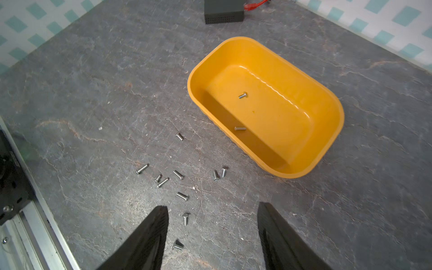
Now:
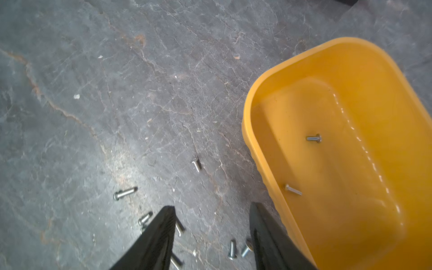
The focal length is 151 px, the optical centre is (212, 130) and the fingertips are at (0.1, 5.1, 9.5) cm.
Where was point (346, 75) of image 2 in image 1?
[246, 56]
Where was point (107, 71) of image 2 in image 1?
[114, 108]
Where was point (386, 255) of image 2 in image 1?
[306, 139]
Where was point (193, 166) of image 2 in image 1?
[178, 138]
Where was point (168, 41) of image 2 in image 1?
[145, 79]
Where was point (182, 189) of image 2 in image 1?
[175, 154]
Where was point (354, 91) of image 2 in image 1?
[254, 63]
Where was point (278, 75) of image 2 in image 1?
[202, 68]
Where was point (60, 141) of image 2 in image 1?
[96, 156]
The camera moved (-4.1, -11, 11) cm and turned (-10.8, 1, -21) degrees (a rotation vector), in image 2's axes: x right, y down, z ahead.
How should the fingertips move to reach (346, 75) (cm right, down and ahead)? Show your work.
Same point in image 1: (246, 56)
Lens distortion: small
Corrected for the turn = (246, 56) rotated by (10.8, -1, 21) degrees = (279, 37)
Disparity in x = 279 − 346 = -67 px
Pixels from centre = 279 − 212 = 67 px
Depth = (focal length × move right − pixels from centre × move ahead) ÷ disparity = (151 × (-4.1) − 67 × 11) ÷ (-67) = (-619.1 − 737) ÷ (-67) = -1356.1 ÷ (-67) = 20.2 cm
Right of the camera ≈ 18.0 cm
Down from the camera ≈ -7.0 cm
From the fingertips = (right, down, depth) − fingertips = (18.0, -7.0, 20.2) − (0.1, 5.1, 9.5) = (17.9, -12.1, 10.7) cm
Would the fingertips close on that exact spot? no
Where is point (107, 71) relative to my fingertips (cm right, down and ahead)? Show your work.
Same point in image 1: (114, 108)
Lens distortion: small
Corrected for the turn = (114, 108) rotated by (10.8, -1, 21) degrees = (124, 40)
Disparity in y = 40 − 71 = -31 px
Pixels from centre = 40 − 130 = -90 px
Depth = (focal length × move down − pixels from centre × move ahead) ÷ disparity = (151 × (-11) − (-90) × 11) ÷ (-31) = (-1661 − (-990)) ÷ (-31) = -671 ÷ (-31) = 21.6 cm
Right of the camera ≈ -15.1 cm
Down from the camera ≈ -7.9 cm
From the fingertips = (right, down, depth) − fingertips = (-15.1, -7.9, 21.6) − (0.1, 5.1, 9.5) = (-15.2, -13.0, 12.1) cm
Would the fingertips close on that exact spot? no
